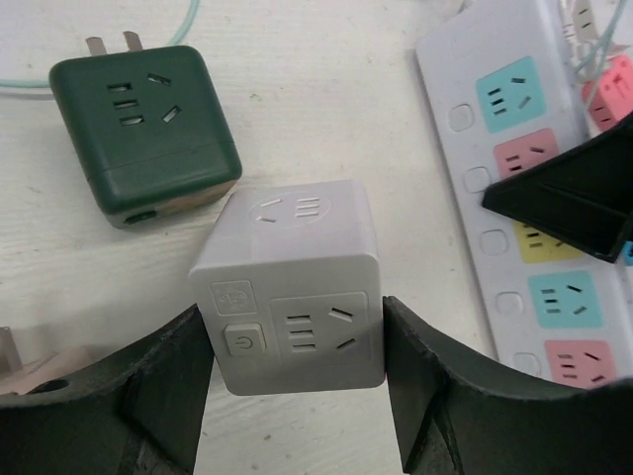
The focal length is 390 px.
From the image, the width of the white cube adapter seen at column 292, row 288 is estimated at 5.5 cm.
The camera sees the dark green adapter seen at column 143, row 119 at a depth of 14.2 cm.
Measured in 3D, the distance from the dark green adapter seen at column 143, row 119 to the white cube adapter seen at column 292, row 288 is 8.7 cm.
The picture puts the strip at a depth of 23.3 cm.
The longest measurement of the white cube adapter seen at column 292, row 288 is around 7.8 cm.
